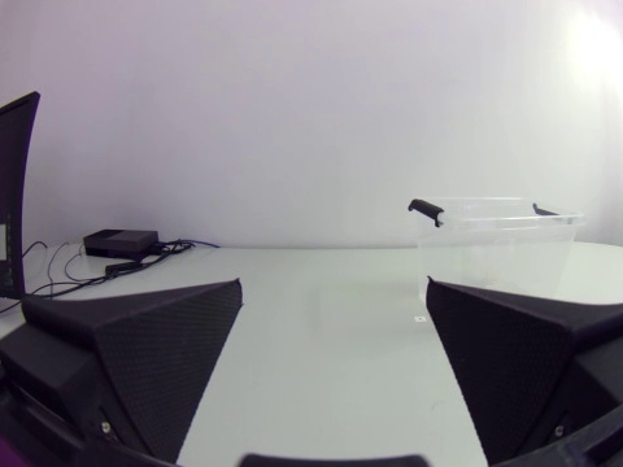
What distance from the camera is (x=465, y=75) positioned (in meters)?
0.65

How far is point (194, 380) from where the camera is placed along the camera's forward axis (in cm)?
7.2

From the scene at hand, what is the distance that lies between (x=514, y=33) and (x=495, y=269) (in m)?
0.80

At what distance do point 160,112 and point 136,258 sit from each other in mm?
429

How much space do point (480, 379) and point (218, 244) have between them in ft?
2.74

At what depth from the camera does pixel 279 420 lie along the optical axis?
0.26m

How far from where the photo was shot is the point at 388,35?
0.64 metres

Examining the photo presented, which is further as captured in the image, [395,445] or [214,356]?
[395,445]

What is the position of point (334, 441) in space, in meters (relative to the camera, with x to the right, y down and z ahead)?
(0.017, 0.199, 0.229)

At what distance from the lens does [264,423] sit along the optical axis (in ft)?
0.83

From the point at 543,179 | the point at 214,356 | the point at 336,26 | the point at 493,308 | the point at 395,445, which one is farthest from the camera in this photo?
the point at 543,179

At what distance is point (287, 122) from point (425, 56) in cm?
42.3

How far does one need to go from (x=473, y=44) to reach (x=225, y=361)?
3.109ft

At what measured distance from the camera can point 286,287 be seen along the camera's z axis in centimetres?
57.7

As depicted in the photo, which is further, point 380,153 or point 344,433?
point 380,153

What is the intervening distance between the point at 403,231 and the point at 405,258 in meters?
0.11

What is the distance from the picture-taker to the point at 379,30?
2.095 feet

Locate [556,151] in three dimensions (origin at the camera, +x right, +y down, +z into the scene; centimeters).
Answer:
(79.2, -25.4, 68.3)

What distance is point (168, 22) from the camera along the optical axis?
2.169ft

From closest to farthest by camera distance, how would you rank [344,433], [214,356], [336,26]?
[214,356] → [344,433] → [336,26]

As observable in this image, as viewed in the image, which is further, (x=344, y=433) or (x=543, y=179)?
(x=543, y=179)

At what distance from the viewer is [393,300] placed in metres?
0.50

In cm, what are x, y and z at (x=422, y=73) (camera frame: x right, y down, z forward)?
(29.4, -42.9, 66.5)
